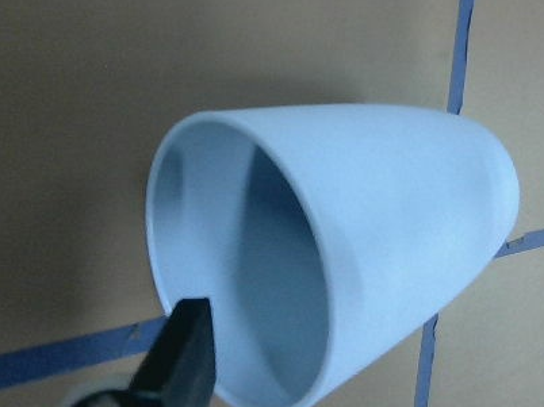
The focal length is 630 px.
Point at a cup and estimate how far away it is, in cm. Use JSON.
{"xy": [328, 225], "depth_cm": 14.1}
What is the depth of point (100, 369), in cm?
18.7
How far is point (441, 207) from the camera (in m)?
0.176
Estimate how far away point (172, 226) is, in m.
0.190
